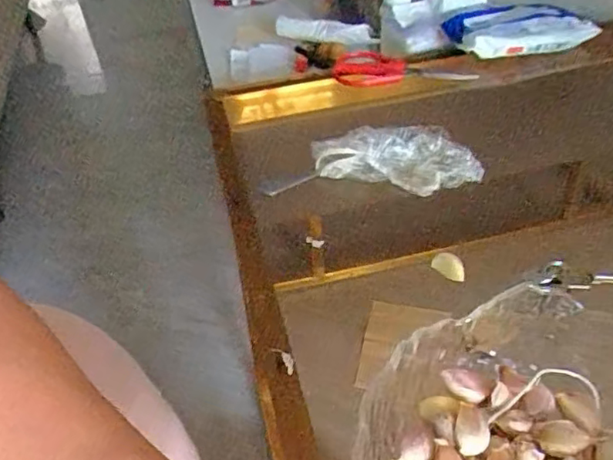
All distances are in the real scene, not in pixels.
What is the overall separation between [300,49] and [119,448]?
70.6 cm

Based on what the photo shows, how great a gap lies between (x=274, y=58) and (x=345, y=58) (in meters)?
0.180

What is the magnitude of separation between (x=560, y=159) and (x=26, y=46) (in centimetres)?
139.6

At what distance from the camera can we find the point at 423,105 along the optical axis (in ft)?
2.461

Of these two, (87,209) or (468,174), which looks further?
(87,209)

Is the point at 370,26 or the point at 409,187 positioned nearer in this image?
the point at 409,187

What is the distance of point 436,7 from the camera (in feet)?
2.560

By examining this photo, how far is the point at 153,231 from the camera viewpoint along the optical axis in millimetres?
1118

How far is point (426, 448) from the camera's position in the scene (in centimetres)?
31.5

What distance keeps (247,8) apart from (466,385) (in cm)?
82.9

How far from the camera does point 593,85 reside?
29.03 inches

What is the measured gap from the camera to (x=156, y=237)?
3.655 ft

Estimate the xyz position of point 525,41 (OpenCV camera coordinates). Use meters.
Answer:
(0.262, -0.226, 0.691)

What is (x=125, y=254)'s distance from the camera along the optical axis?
1070 millimetres

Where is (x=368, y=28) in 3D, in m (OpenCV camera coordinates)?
(0.085, -0.278, 0.795)

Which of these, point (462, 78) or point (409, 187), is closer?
point (409, 187)

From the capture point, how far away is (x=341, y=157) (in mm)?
548

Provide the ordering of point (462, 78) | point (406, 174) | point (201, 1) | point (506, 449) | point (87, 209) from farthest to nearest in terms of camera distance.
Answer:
point (87, 209), point (201, 1), point (462, 78), point (406, 174), point (506, 449)

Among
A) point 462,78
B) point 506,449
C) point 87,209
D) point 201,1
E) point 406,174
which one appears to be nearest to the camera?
point 506,449

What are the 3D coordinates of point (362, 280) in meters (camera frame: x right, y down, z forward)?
(0.092, 0.084, 0.955)

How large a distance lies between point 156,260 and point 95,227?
0.160 metres

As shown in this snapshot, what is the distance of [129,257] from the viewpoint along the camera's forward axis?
1067 mm

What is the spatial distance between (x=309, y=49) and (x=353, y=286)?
382 mm
